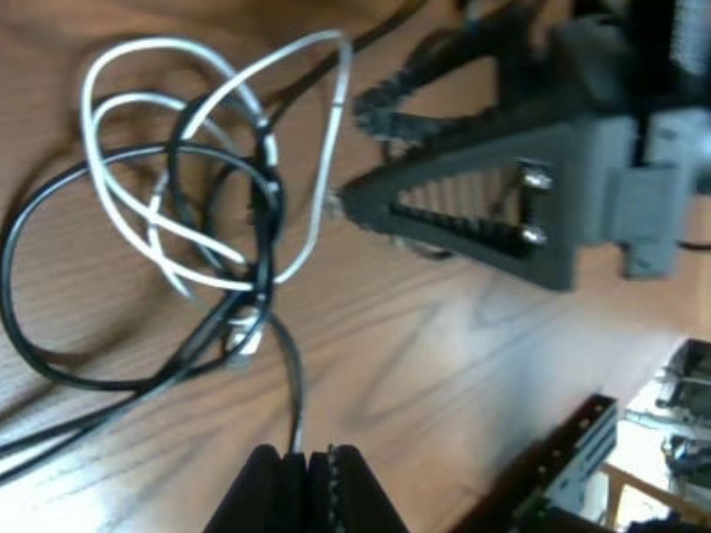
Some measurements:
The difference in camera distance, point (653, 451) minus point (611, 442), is 293 cm.
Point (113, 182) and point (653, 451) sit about 401 cm from each other.
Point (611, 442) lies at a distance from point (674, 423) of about 320 cm.
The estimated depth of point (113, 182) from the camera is 22 cm.
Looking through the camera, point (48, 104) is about 21 cm away.
